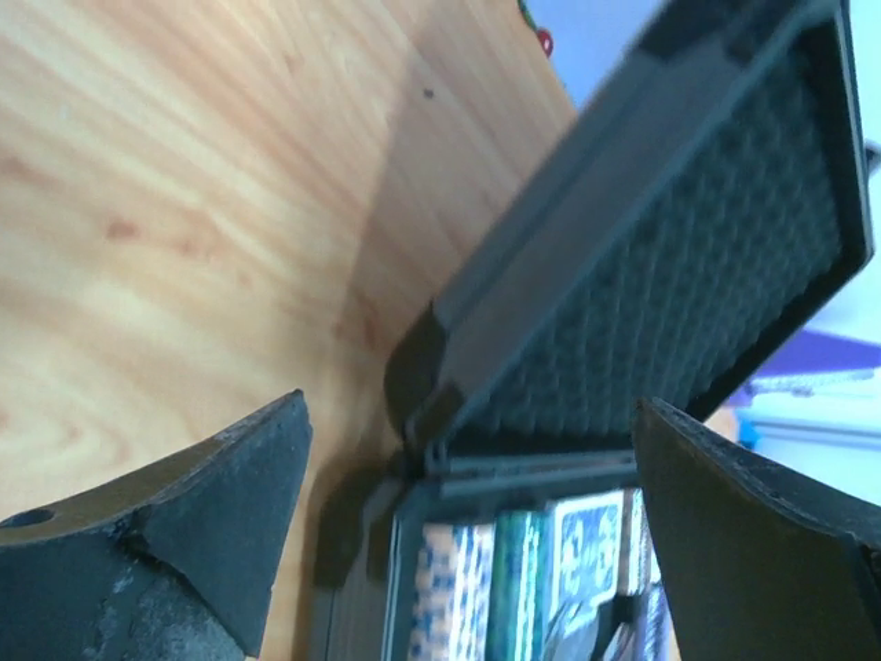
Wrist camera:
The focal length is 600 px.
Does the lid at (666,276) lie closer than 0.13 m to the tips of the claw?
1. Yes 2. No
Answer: 2
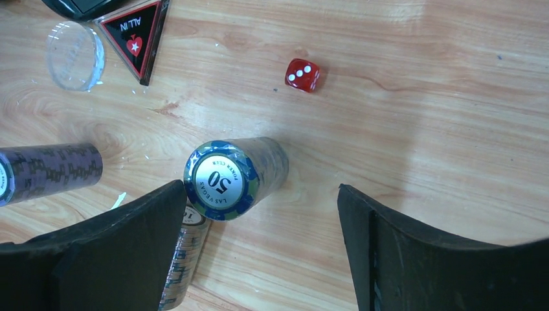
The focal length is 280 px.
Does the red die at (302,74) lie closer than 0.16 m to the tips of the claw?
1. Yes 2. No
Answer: 1
